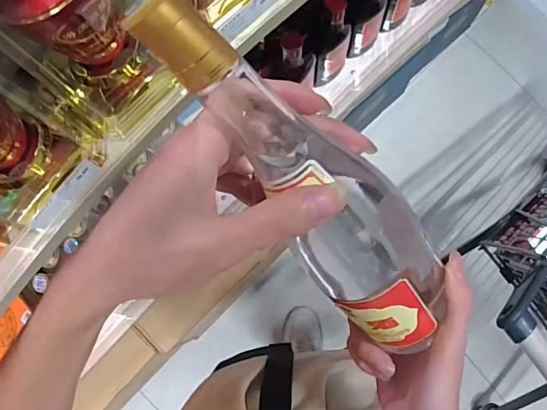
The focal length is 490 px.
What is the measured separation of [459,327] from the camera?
29.0 centimetres

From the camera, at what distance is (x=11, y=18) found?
33.7 cm

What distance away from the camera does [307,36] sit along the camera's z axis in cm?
79.1

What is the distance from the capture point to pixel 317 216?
22.3 centimetres

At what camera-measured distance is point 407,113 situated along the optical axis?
1469mm

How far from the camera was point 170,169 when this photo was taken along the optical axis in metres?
0.222

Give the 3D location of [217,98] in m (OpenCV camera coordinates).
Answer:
(-0.026, -0.052, 0.231)

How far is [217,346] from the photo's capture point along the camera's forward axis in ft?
4.446

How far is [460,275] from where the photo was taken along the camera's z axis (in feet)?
0.961

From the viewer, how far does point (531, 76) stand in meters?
1.489
